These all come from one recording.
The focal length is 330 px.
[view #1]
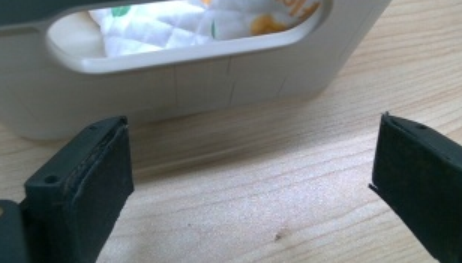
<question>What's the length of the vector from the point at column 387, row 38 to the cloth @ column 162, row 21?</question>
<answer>roughly 13.8 centimetres</answer>
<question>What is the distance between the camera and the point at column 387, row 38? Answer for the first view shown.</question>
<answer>roughly 19.9 centimetres</answer>
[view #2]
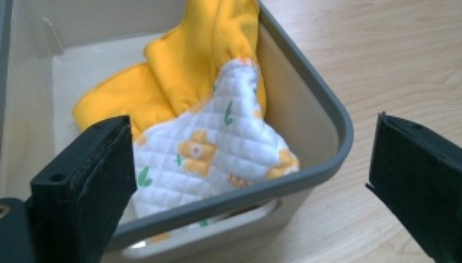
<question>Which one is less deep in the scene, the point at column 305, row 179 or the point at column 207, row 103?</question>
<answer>the point at column 305, row 179</answer>
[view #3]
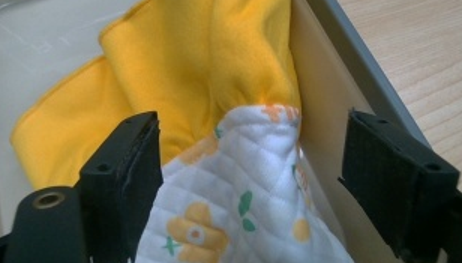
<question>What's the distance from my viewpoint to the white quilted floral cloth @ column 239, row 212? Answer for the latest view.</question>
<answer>roughly 12.0 centimetres</answer>
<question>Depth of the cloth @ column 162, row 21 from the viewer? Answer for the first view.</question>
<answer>roughly 14.4 centimetres</answer>
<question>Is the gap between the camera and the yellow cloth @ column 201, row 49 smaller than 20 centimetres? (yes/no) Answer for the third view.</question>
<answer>yes</answer>
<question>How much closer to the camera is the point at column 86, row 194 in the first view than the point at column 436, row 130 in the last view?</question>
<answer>14.1 centimetres</answer>
